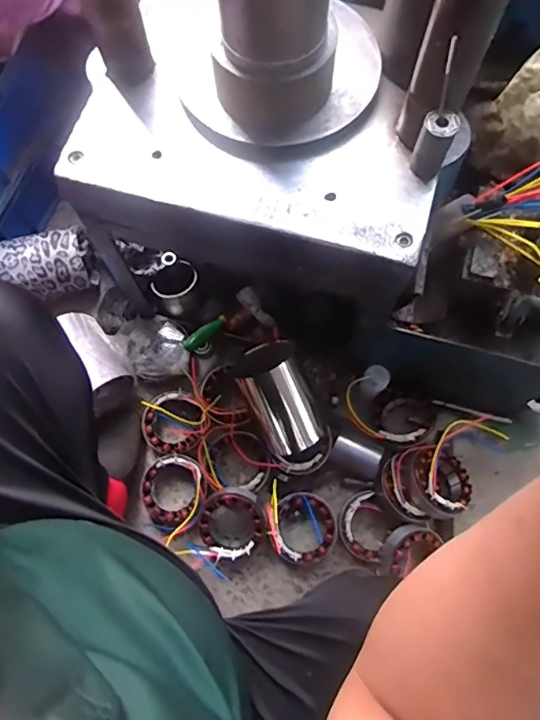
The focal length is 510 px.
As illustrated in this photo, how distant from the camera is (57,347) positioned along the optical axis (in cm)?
56.3

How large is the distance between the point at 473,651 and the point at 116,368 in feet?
2.42

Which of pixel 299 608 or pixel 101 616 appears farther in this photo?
pixel 299 608

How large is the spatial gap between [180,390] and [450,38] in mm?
677

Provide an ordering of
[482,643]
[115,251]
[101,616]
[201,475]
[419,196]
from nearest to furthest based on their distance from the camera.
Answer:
[482,643]
[101,616]
[419,196]
[115,251]
[201,475]

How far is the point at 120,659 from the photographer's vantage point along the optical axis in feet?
1.11

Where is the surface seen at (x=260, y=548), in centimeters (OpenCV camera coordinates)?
(-1.6, 33.4, 90.0)

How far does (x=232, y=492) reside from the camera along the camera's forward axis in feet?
2.86

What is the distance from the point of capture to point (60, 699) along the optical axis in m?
0.27

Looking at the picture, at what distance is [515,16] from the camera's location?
0.84m

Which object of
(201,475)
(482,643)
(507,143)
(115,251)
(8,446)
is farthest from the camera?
(201,475)

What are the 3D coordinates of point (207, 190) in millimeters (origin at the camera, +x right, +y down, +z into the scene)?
(-76, -207, 621)

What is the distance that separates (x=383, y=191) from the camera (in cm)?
62.3

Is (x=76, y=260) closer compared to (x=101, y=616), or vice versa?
(x=101, y=616)

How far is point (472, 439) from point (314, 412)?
312 millimetres

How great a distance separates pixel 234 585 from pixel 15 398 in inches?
21.07

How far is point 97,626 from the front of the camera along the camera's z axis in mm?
362

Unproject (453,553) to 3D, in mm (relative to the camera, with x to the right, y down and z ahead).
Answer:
(119, 126, 332)

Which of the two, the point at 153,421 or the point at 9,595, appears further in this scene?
the point at 153,421

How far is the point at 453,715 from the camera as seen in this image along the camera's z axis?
30.0cm

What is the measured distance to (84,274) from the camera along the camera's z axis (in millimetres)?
991

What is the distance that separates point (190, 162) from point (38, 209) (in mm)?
596

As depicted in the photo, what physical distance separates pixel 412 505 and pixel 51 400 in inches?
23.32
